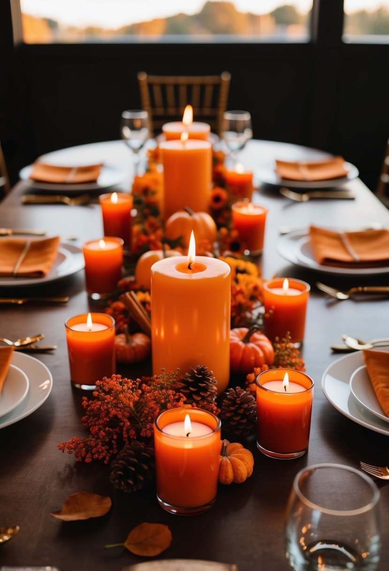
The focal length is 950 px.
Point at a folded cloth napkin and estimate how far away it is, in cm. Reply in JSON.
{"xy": [311, 169], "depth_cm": 238.4}
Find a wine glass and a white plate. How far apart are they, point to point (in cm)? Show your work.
Wine glass: at (135, 131), depth ≈ 234.8 cm
White plate: at (96, 186), depth ≈ 226.2 cm
Gap across the image ≈ 16.9 cm
Depth gap = 234.8 - 226.2 = 8.6 cm
Total distance = sqrt(gap across the image^2 + depth gap^2) = sqrt(16.9^2 + 8.6^2) = 19.0 cm
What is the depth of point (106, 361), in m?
1.429
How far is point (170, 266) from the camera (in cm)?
137.6
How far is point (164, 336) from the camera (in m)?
1.372
